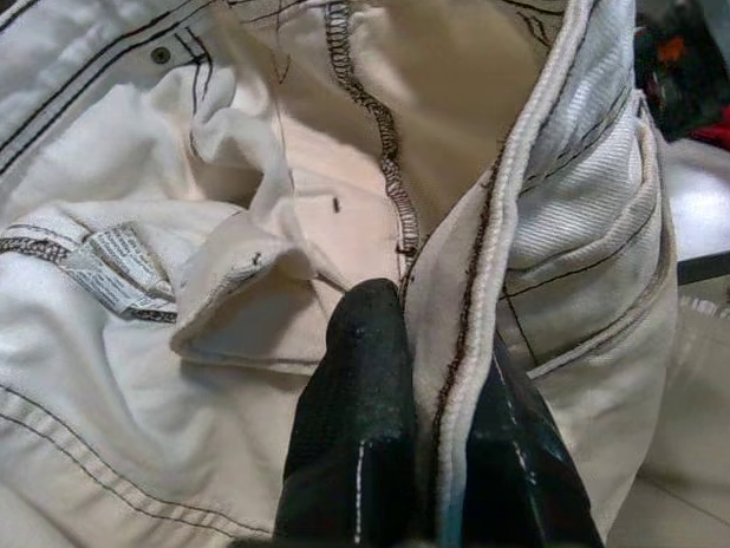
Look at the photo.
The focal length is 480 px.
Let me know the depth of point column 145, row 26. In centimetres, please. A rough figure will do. 19
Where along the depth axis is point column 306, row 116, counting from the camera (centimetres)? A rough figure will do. 19
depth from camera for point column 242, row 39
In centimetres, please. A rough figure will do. 20
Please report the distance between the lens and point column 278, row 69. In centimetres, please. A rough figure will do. 20
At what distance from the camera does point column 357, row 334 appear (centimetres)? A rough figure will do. 7
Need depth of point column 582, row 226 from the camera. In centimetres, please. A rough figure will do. 9
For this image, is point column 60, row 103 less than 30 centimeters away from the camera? yes
